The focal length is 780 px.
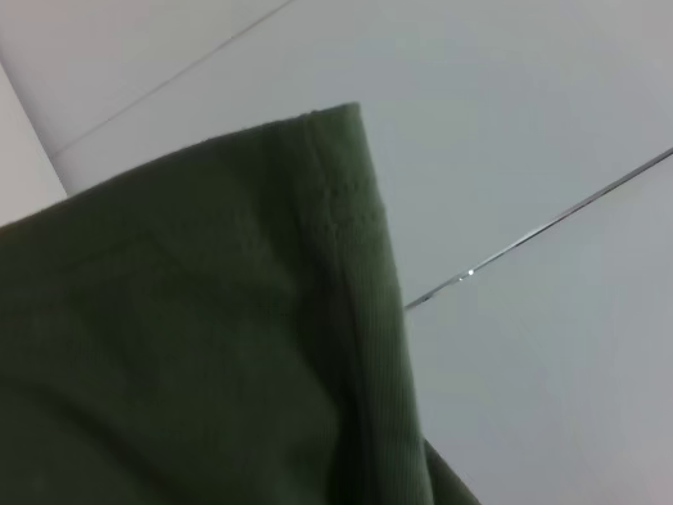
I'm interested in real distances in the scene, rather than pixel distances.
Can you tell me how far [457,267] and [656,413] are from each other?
23.8 centimetres

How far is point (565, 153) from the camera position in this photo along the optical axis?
82.9 centimetres

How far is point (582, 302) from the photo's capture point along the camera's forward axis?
2.646 feet

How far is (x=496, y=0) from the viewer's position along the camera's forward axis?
2.838ft

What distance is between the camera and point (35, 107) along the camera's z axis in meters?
0.938

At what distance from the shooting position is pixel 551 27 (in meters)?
0.852

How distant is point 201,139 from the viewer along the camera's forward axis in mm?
899

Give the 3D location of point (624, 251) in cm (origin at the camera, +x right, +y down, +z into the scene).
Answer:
(29.0, -0.1, 80.6)

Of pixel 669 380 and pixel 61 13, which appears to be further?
pixel 61 13

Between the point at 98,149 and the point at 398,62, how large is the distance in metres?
0.363

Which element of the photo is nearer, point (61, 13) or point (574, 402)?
point (574, 402)

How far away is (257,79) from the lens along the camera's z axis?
2.938 feet

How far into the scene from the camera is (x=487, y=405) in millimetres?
811

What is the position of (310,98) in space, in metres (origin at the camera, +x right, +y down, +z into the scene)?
(-0.030, -0.173, 0.883)

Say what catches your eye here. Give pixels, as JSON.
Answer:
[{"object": "hemmed shirt", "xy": [186, 395]}]

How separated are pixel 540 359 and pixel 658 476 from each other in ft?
0.507

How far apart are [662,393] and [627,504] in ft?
0.372
